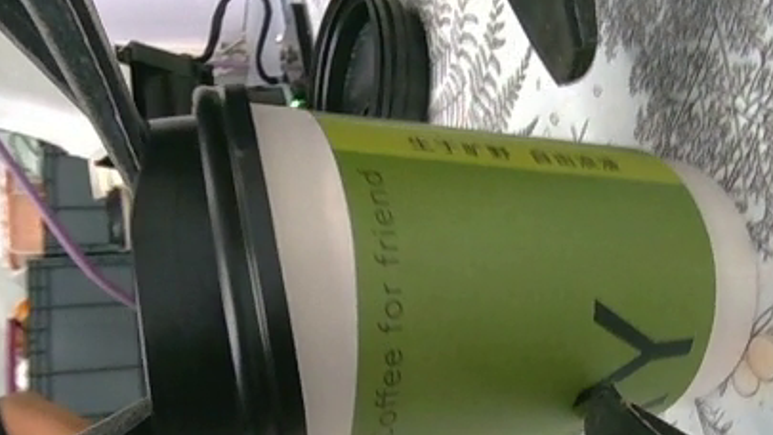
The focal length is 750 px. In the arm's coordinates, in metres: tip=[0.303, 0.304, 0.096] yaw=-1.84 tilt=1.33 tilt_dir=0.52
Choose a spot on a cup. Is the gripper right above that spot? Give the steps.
Cup: at (504, 308)
Spot straight below the gripper: (697, 383)
Error right in the picture: about 0.021 m, after correcting for the viewing angle (in raw pixels, the point is left of the landing spot)
Error up in the picture: about 0.022 m
Picture right, in the arm's axes = (cos(yaw), sin(yaw)) = (cos(-1.84), sin(-1.84)) = (-0.266, -0.964)
Picture up, in the arm's axes = (-sin(yaw), cos(yaw)) = (0.964, -0.266)
Move = error right * picture right + error up * picture up = 0.021 * (-0.266, -0.964) + 0.022 * (0.964, -0.266) = (0.016, -0.026) m
Goal = tip + move = (0.303, 0.304) + (0.016, -0.026) = (0.319, 0.278) m
Length of the move = sqrt(0.016^2 + (-0.026)^2) = 0.031 m
Lined up (within 0.02 m)? 0.031 >= 0.02, so no
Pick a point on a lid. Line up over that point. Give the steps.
Lid: at (189, 327)
Spot straight below the gripper: (697, 383)
Error right in the picture: about 0.021 m, after correcting for the viewing angle (in raw pixels, the point is left of the landing spot)
Error up in the picture: about 0.021 m
Picture right, in the arm's axes = (cos(yaw), sin(yaw)) = (cos(-1.84), sin(-1.84)) = (-0.266, -0.964)
Picture up, in the arm's axes = (-sin(yaw), cos(yaw)) = (0.964, -0.266)
Move = error right * picture right + error up * picture up = 0.021 * (-0.266, -0.964) + 0.021 * (0.964, -0.266) = (0.015, -0.026) m
Goal = tip + move = (0.303, 0.304) + (0.015, -0.026) = (0.318, 0.278) m
Length of the move = sqrt(0.015^2 + (-0.026)^2) = 0.030 m
Already lined up (within 0.02 m)? 0.030 >= 0.02, so no
